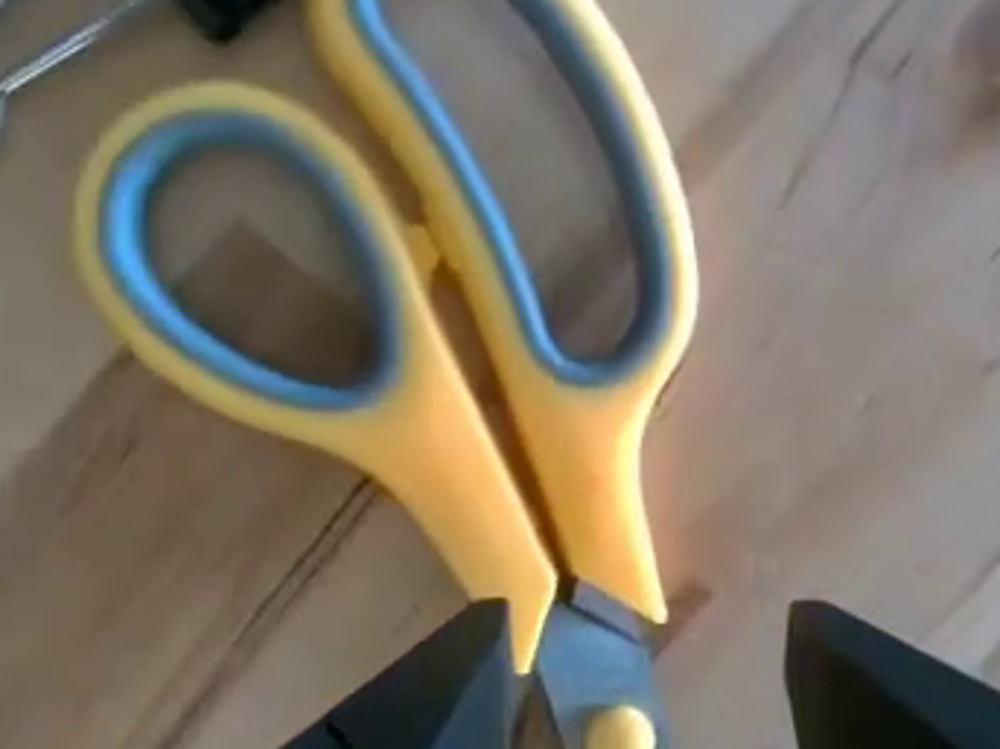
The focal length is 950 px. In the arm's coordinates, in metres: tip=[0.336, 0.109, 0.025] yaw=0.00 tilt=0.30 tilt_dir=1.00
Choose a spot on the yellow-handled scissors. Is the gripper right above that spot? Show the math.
Yellow-handled scissors: at (569, 441)
Spot straight below the gripper: (617, 586)
Offset right in the image ~ -0.007 m
Offset up in the image ~ 0.021 m
Image right, in the arm's axes = (cos(yaw), sin(yaw)) = (cos(0.00), sin(0.00)) = (1.000, 0.000)
Image up, in the arm's axes = (-sin(yaw), cos(yaw)) = (0.000, 1.000)
Move = offset right * image right + offset up * image up = -0.007 * (1.000, 0.000) + 0.021 * (0.000, 1.000) = (-0.007, 0.021) m
New position = tip + move = (0.336, 0.109) + (-0.007, 0.021) = (0.329, 0.130) m
Distance to move = sqrt((-0.007)**2 + 0.021**2) = 0.022 m
Lined up (within 0.02 m)? 0.022 >= 0.02, so no
